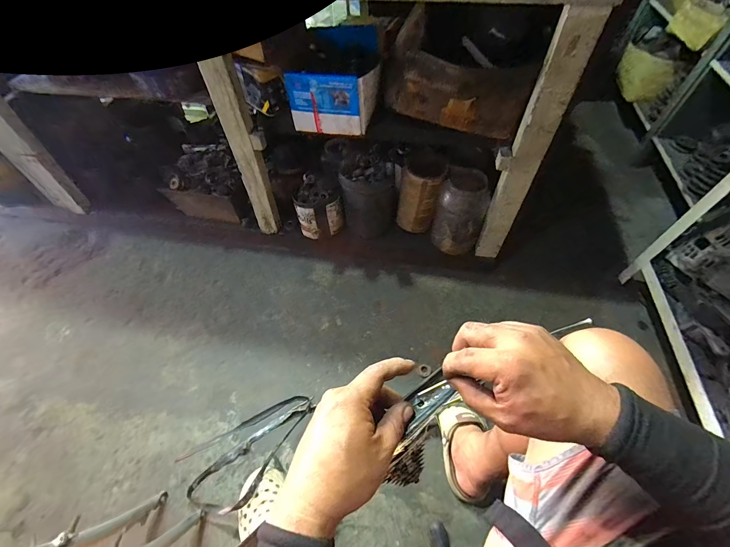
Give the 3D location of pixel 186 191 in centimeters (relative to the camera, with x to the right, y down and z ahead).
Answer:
(-59.3, -27.3, 109.3)

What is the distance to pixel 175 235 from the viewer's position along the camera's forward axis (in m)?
1.25

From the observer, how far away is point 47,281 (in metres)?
1.15

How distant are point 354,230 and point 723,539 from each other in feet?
3.27

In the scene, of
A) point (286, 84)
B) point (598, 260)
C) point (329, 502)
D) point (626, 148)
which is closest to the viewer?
point (329, 502)

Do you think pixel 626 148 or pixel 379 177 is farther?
pixel 626 148

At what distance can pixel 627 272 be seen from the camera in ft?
3.49

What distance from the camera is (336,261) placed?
1.18 m

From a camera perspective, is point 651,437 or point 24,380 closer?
point 651,437

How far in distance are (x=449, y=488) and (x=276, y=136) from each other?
3.695 feet

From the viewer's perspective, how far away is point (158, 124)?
1227 mm

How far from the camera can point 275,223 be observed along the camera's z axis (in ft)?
3.63

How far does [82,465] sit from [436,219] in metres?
1.12

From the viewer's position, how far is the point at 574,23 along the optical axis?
56.7 cm

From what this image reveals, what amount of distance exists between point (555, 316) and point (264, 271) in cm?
98.0

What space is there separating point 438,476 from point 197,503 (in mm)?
559

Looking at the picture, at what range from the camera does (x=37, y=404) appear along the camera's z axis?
2.948 feet

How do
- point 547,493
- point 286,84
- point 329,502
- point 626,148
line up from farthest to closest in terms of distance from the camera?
point 626,148, point 286,84, point 547,493, point 329,502

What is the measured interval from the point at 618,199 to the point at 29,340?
7.082ft

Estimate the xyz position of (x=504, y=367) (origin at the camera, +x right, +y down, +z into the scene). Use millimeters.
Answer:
(119, 79, 279)

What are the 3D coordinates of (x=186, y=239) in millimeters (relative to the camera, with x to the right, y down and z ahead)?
(-674, -129, 1245)

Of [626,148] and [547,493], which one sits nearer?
[547,493]

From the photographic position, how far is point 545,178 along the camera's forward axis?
1.18 meters
